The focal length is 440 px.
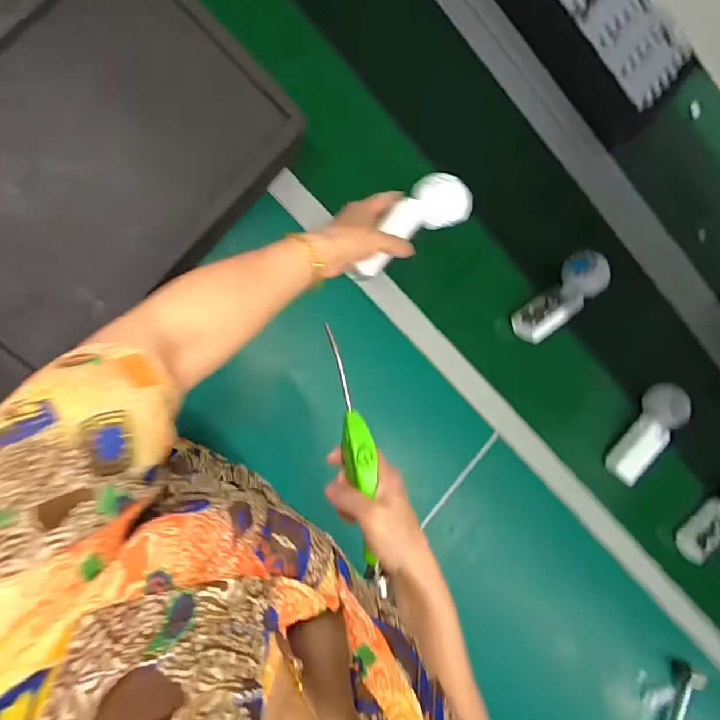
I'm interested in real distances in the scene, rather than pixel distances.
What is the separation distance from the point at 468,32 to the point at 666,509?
0.906m

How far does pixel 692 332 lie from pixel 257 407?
0.837 m

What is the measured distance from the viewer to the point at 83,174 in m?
0.444

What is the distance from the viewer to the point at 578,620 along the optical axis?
0.922 m

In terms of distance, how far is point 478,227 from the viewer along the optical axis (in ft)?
2.360

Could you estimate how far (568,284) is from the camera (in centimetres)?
72.4

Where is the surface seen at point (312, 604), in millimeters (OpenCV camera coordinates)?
(-27, 125, 235)

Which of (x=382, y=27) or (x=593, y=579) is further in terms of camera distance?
(x=593, y=579)

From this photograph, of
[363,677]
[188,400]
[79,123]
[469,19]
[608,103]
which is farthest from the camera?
[608,103]

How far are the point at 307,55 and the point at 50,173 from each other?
1.094ft

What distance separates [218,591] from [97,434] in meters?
0.087

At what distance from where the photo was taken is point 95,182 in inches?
17.84

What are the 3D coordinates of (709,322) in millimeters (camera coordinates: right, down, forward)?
(634, -76, 868)

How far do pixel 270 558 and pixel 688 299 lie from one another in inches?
36.64

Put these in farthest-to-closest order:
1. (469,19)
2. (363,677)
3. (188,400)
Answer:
(469,19)
(188,400)
(363,677)

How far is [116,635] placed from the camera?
0.145m

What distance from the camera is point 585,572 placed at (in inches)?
34.43

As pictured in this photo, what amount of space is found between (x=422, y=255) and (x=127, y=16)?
1.727 feet

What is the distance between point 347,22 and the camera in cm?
69.3

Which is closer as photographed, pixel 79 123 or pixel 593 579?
pixel 79 123

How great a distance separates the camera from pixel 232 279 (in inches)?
13.29

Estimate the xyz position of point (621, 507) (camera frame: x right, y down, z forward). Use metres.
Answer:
(0.457, 0.255, 0.851)
